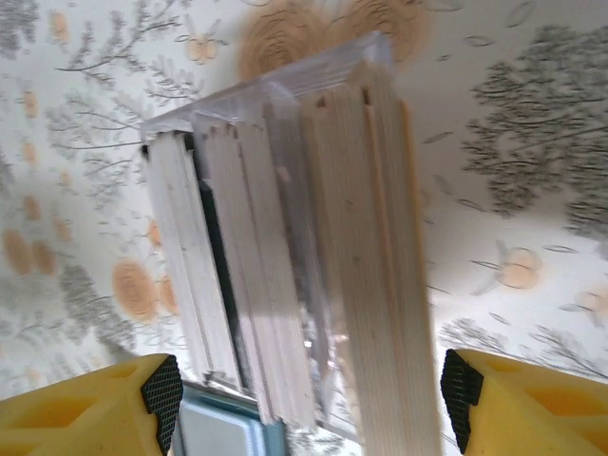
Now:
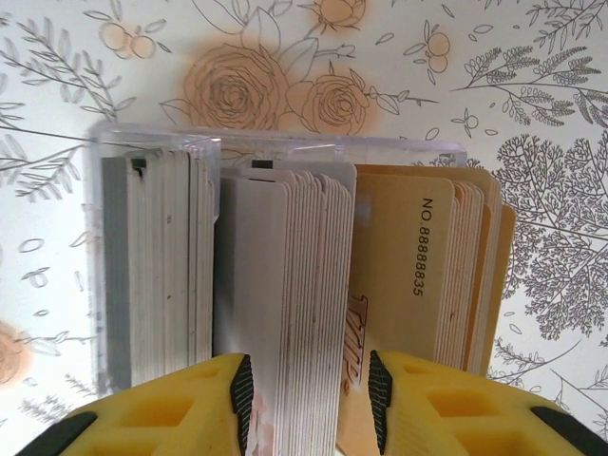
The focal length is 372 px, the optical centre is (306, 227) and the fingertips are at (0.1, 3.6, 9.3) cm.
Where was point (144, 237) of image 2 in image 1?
[159, 203]
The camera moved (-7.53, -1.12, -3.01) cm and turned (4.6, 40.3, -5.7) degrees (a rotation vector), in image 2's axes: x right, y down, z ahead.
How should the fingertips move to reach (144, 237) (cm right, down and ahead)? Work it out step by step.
Same point in image 1: (159, 203)
Lens distortion: small
Corrected for the turn = (159, 203) rotated by (-4.6, -40.3, 5.7) degrees = (-378, 176)
Disparity in x = -378 - 144 = -522 px
Pixels from centre = -378 - 306 = -684 px
Depth = (focal length · move right - pixels from centre · move ahead) / disparity = (372 · (-7.53) - (-684) · (-3.01)) / (-522) = (-2801.16 - 2058.84) / (-522) = -4860 / (-522) = 9.3 cm
Right of the camera = (x - centre x) · depth / focal length = (144 - 306) · 9.3 / 372 = -4.1 cm
Down from the camera = (y - centre y) · depth / focal length = (237 - 227) · 9.3 / 372 = 0.2 cm
Offset = (right, down, depth) - fingertips = (-4.1, 0.2, 9.3) - (0.1, 3.6, 9.3) = (-4.2, -3.4, 0.0) cm
Between the fingers? no
